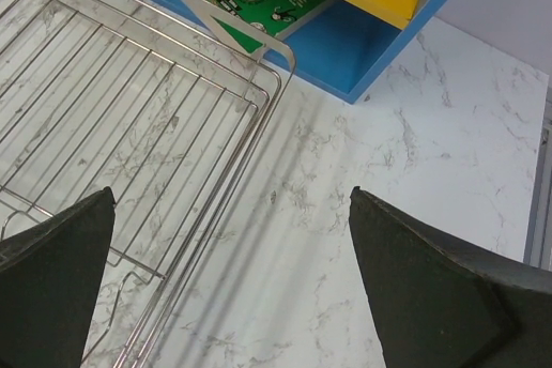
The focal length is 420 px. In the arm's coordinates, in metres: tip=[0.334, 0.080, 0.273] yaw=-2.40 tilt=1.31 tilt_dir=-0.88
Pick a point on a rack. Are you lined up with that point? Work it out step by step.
Rack: pixel (48, 87)
Spot straight below the gripper: (182, 286)
Error right in the image ≈ -0.147 m
Error up in the image ≈ 0.193 m
Image right, in the arm's axes = (cos(yaw), sin(yaw)) = (cos(-2.40), sin(-2.40)) = (-0.737, -0.675)
Image up, in the arm's axes = (-sin(yaw), cos(yaw)) = (0.675, -0.737)
Move = error right · image right + error up · image up = -0.147 · (-0.737, -0.675) + 0.193 · (0.675, -0.737) = (0.239, -0.043) m
New position = tip + move = (0.334, 0.080) + (0.239, -0.043) = (0.573, 0.037) m
Length of the move = √(0.239² + (-0.043)²) = 0.243 m
Lined up (within 0.02 m)? 0.243 ≥ 0.02, so no
